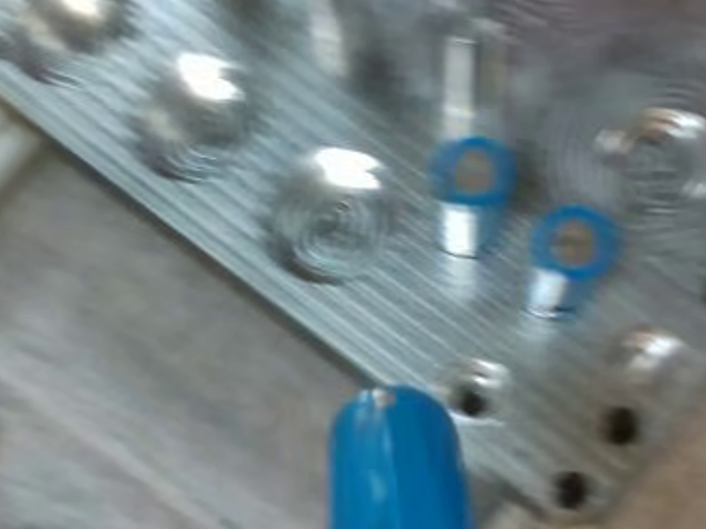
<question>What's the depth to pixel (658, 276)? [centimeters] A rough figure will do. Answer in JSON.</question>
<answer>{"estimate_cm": 31}</answer>
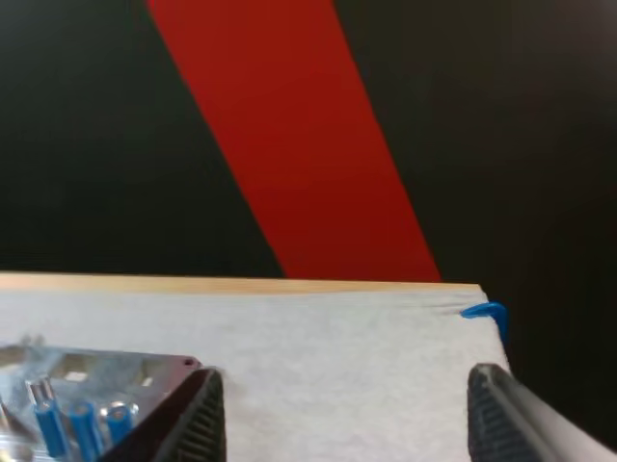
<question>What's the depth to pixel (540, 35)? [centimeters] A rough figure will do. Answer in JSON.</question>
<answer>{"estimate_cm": 91}</answer>
